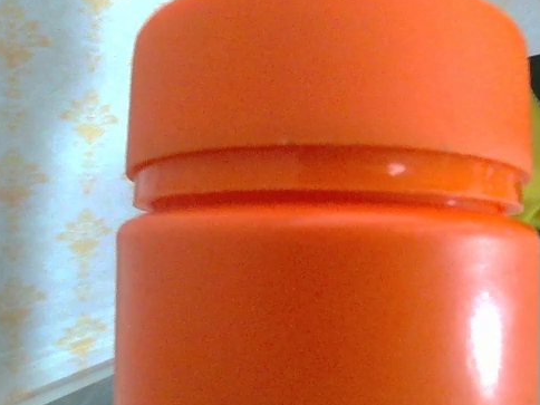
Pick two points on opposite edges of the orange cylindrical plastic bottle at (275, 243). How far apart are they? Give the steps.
True size ≈ 5.5 cm
Edges: (118, 243), (538, 243)
Apparent size = 538 - 118 = 420 px
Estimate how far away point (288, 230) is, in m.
0.047
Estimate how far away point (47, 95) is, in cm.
40.4
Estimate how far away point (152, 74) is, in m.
0.055
